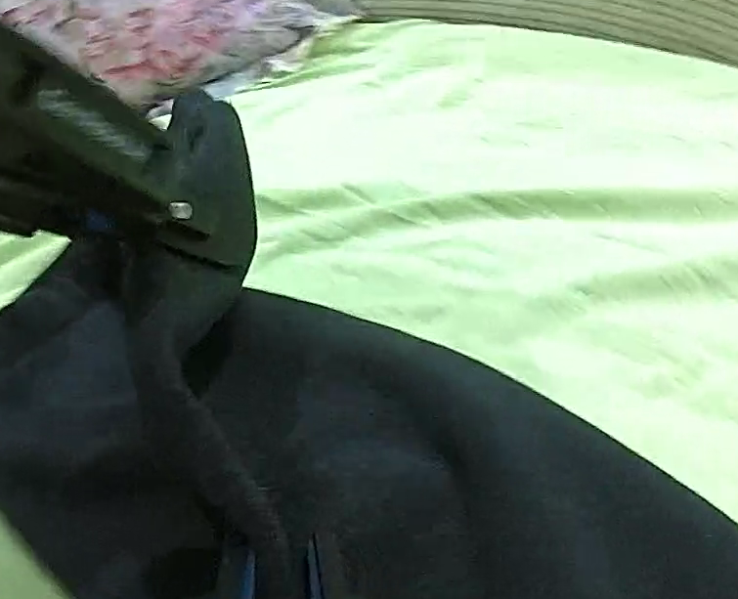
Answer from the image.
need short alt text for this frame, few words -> Gripper holding dark fabric on green sheet
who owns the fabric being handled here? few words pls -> Can't tell from the photo.
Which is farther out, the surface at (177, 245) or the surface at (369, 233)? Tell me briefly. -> Farther: the surface at (369, 233)
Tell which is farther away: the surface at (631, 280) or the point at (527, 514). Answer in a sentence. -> The farther one is the surface at (631, 280).
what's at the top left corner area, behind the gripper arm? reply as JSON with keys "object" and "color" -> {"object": "floral-patterned fabric item, possibly a pillow", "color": "pink and white"}
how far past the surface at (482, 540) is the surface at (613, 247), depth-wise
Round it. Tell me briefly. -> By about 6 inches.
